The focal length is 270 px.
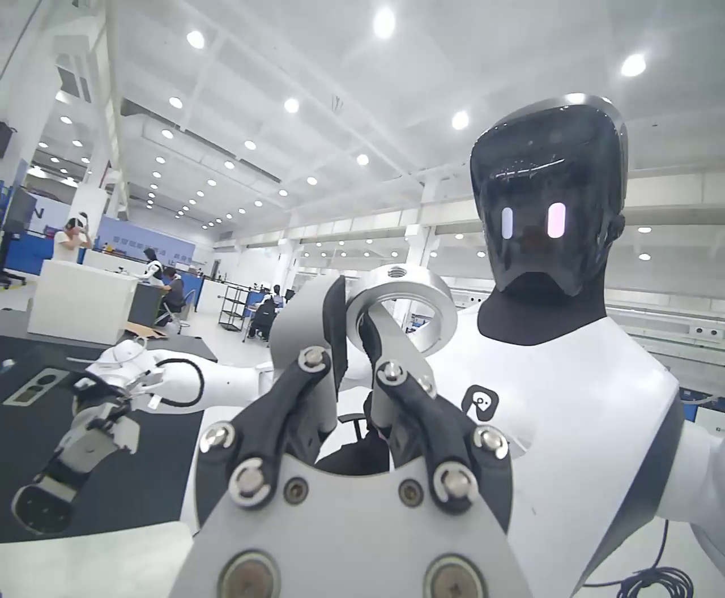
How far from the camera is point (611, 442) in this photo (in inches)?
8.04

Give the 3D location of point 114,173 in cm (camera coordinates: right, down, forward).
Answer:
(-603.3, -326.2, 643.0)

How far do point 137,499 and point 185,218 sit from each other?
27.547 ft

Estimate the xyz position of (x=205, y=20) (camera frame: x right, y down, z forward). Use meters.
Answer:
(-2.211, -4.219, 3.666)

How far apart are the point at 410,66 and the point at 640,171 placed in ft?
13.709

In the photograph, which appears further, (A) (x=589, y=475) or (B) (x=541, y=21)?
(B) (x=541, y=21)

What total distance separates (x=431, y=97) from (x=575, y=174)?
5157mm

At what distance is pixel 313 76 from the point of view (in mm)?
4290

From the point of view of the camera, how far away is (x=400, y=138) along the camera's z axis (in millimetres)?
5107

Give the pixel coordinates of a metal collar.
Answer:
[402, 306]

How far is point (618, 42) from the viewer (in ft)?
8.950

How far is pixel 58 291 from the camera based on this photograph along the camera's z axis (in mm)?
811

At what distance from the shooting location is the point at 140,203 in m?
7.233

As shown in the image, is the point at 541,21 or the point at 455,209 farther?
the point at 455,209

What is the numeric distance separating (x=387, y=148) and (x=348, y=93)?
1.349 m

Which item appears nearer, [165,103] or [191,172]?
[165,103]

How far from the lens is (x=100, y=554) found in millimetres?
399

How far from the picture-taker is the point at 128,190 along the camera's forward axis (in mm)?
7218
